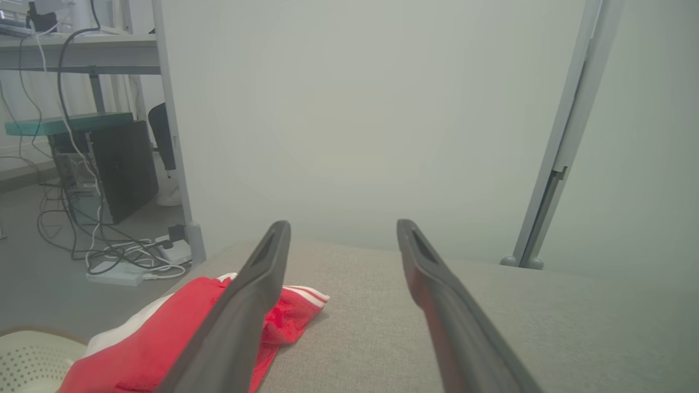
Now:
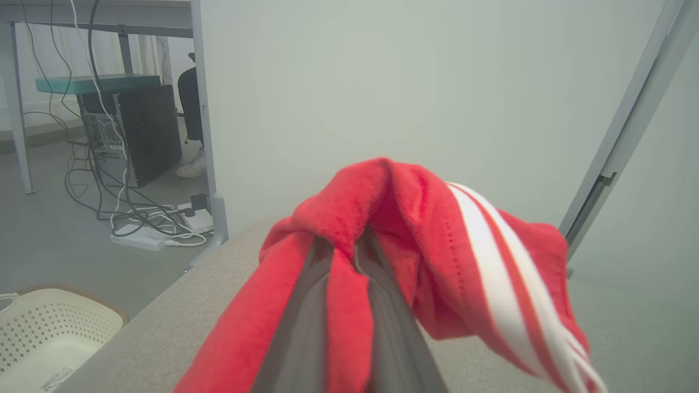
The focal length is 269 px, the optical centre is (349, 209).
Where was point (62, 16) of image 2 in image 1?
[30, 61]
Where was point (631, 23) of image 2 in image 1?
[559, 32]
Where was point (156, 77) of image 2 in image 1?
[129, 114]
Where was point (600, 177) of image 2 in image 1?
[553, 172]
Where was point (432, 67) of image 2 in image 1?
[387, 85]
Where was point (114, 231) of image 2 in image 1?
[90, 270]
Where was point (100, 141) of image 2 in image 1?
[73, 180]
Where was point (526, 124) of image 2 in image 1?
[479, 130]
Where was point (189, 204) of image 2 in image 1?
[166, 236]
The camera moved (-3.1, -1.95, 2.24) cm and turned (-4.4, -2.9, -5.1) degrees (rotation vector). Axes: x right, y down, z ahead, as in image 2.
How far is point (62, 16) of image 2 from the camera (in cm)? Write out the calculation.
In image 1: (30, 61)
Lens distortion: too large to triangulate
Depth ≈ 72.9 cm
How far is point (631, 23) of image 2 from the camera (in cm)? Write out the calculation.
In image 1: (559, 32)
Lens distortion: too large to triangulate
Depth ≈ 46.6 cm
